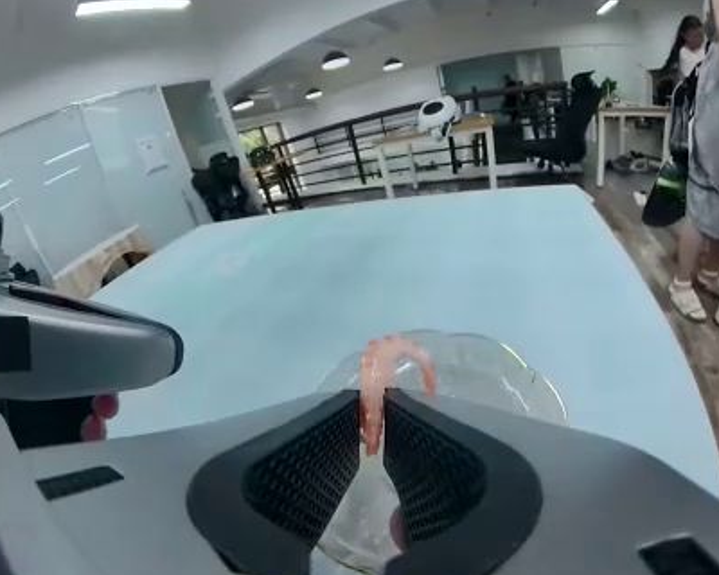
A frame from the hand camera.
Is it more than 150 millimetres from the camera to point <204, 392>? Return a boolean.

true

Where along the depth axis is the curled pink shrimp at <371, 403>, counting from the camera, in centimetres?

about 10.7 centimetres

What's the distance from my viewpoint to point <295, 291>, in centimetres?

about 37.2 centimetres

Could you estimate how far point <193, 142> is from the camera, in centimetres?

about 322.7 centimetres

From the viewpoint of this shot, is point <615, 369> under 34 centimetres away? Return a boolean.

true

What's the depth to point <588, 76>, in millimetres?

about 1366 millimetres

